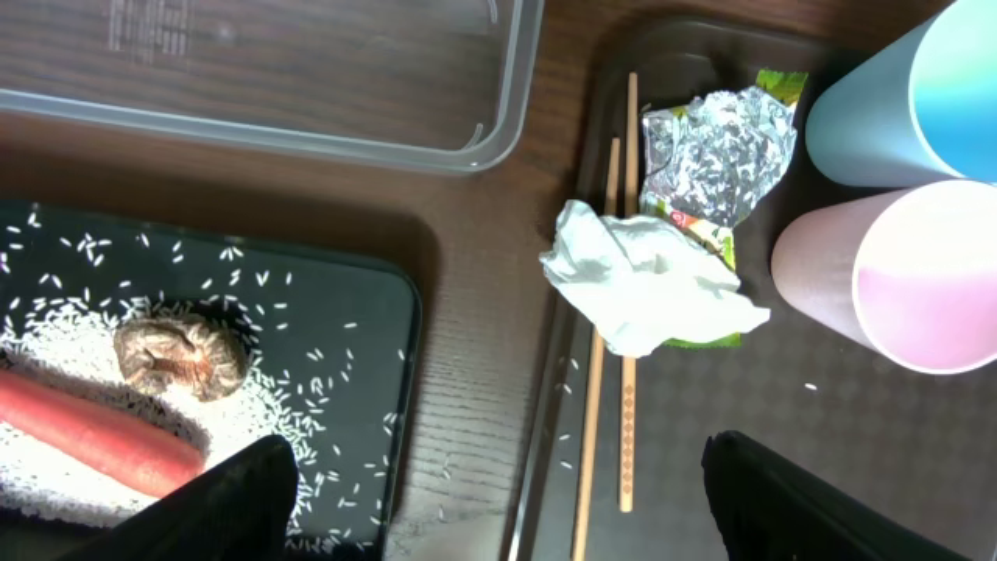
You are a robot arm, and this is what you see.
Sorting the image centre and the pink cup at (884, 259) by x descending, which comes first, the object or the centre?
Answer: The object
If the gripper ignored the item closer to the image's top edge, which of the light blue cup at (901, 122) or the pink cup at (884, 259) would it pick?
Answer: The pink cup
